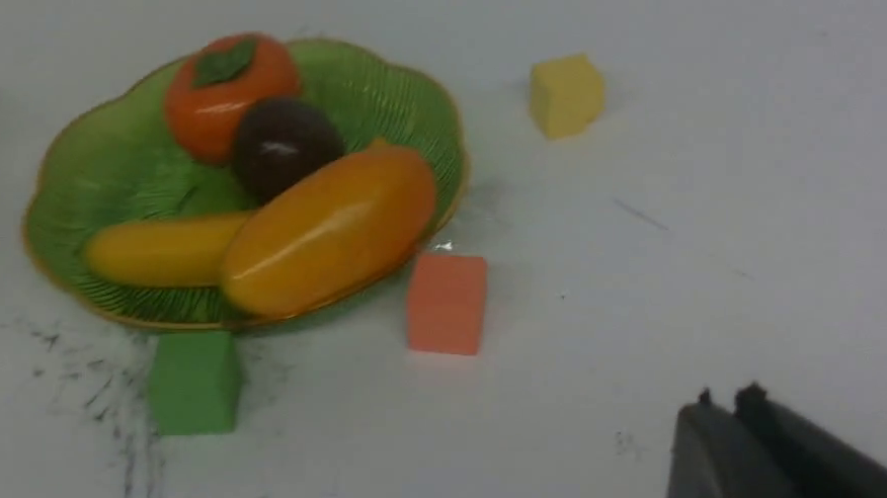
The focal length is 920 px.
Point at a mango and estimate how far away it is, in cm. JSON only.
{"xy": [337, 231], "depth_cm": 42.3}
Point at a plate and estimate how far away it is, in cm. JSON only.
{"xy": [122, 175], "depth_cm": 55.6}
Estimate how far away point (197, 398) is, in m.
0.413
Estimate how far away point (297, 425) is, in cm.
42.8
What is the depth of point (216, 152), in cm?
54.6
